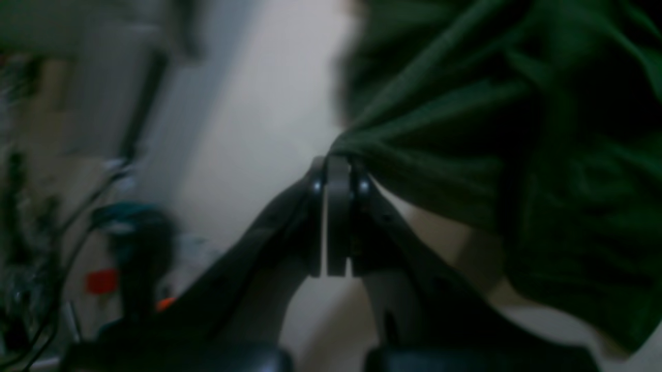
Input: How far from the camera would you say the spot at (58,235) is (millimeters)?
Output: 634 mm
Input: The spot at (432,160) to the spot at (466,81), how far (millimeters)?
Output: 53 mm
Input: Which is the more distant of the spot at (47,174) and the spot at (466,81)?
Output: The spot at (47,174)
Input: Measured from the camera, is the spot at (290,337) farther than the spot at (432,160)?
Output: Yes
